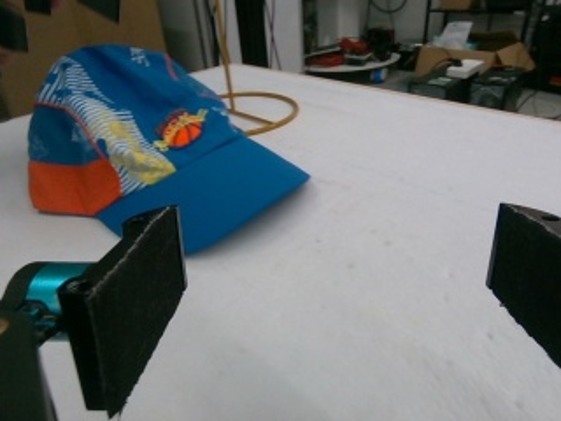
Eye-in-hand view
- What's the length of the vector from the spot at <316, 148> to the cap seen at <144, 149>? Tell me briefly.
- I get 16.4 cm.
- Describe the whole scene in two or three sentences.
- A blue cap with orange parts and a basketball design sits on a white table, with a yellowish wire stand behind it. Black gripper fingers show at the left and right edges. The background is a cluttered room with a cardboard box and various equipment.
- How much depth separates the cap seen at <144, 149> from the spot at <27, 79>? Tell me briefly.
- Roughly 133.1 cm.
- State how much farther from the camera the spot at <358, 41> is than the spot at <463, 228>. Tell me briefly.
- The spot at <358, 41> is farther by 266.9 cm.
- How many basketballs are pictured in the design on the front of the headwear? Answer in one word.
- One
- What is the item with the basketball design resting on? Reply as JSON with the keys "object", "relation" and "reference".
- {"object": "cap", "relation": "on", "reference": "white table"}
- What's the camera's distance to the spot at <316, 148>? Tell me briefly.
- Somewhere near 37.2 cm.
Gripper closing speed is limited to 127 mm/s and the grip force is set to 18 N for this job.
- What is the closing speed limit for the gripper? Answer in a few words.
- 127 mm/s
